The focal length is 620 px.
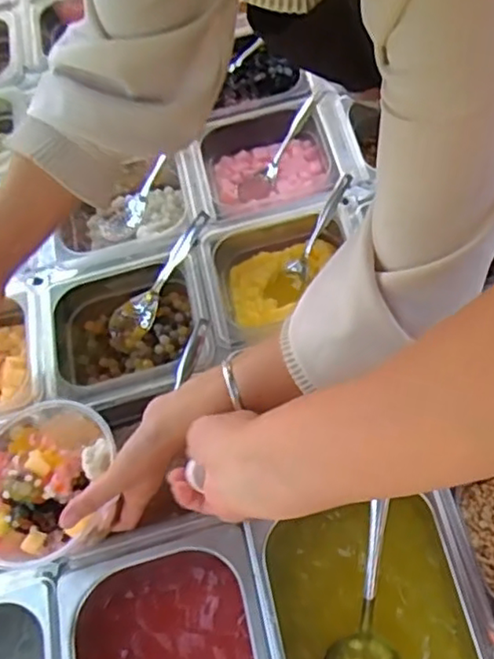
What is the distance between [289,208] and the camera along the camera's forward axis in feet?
2.464

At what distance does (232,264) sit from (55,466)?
31.3 cm

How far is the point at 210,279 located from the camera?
28.49 inches

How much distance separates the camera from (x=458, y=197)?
0.380 metres

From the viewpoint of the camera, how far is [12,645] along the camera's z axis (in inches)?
24.62

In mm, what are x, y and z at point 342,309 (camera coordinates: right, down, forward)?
(71, -13, 448)

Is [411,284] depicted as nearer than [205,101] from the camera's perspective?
Yes

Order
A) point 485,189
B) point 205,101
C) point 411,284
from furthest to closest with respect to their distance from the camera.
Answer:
point 205,101 > point 411,284 > point 485,189

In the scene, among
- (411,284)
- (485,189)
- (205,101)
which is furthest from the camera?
(205,101)

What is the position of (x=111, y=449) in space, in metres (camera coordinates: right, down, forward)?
(-0.110, 0.107, 0.567)

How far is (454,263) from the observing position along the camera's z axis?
0.411 meters

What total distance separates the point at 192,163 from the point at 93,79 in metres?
0.202

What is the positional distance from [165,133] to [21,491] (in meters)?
0.348

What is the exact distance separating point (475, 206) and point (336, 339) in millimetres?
135

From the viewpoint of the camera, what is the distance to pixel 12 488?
22.57 inches

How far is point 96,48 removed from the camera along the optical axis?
23.17 inches

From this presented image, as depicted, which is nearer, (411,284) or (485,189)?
(485,189)

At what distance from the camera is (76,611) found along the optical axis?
1.862 feet

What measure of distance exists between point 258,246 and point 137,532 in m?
0.350

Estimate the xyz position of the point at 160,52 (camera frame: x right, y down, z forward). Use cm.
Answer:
(-6.5, -23.3, 58.6)

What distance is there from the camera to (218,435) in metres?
0.436

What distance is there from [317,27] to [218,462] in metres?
0.293
